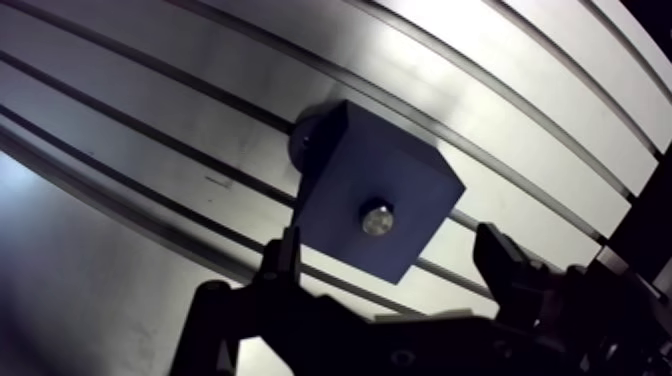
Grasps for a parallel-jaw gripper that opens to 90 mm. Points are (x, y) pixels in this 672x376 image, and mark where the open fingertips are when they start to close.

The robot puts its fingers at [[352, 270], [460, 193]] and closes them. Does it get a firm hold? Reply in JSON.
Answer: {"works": false, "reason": "slips"}

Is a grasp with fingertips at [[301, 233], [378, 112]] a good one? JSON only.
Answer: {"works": true}

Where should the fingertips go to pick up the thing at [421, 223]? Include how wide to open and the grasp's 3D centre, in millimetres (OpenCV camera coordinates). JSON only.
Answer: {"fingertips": [[298, 214], [423, 132]], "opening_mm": 90, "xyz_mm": [22, -10, 223]}

